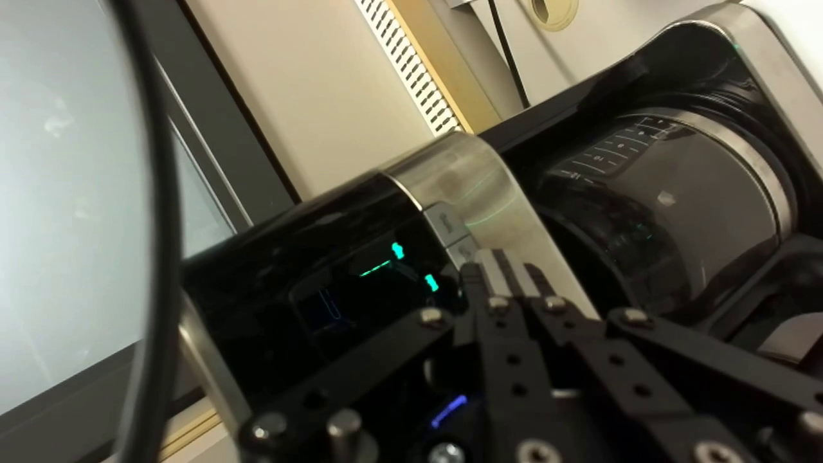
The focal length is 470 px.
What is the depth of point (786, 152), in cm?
26.4
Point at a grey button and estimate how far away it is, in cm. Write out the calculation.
Position in the image: (450, 229)
Opposite edges: (434, 204), (457, 240)
Span in the image = √((457 - 434)² + (240 - 204)²) = 43 px
Physical span ≈ 1.6 cm
Depth = focal length × physical span / span in the image = 470 × 1.6 / 43 = 17.5 cm
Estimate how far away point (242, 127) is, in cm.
55.8
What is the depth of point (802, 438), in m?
0.089
